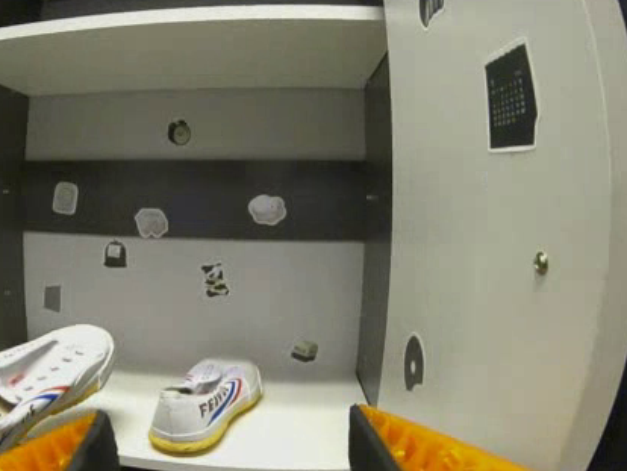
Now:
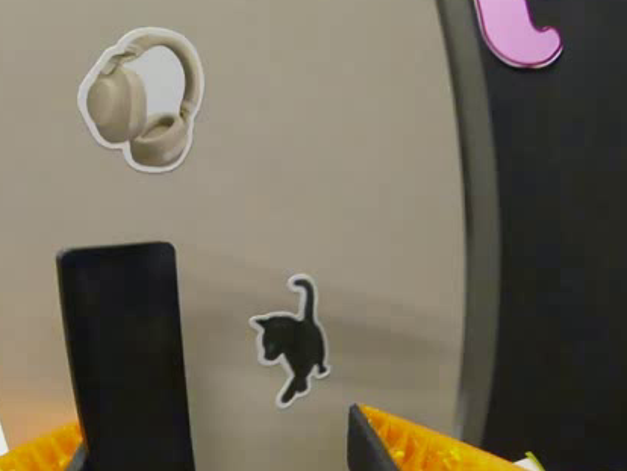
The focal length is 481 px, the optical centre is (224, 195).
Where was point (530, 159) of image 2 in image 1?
hidden
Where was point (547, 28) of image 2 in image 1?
hidden
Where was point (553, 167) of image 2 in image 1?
hidden
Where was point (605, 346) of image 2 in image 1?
hidden
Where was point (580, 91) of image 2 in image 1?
hidden
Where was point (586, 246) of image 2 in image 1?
hidden
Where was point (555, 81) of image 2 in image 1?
hidden
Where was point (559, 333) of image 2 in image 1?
hidden
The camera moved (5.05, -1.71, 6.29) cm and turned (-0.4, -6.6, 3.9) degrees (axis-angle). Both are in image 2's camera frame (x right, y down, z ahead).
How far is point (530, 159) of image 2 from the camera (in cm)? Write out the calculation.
In image 1: hidden, so can't triangulate
Depth ~ 57.6 cm
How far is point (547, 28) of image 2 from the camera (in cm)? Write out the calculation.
In image 1: hidden, so can't triangulate
Depth ~ 57.2 cm
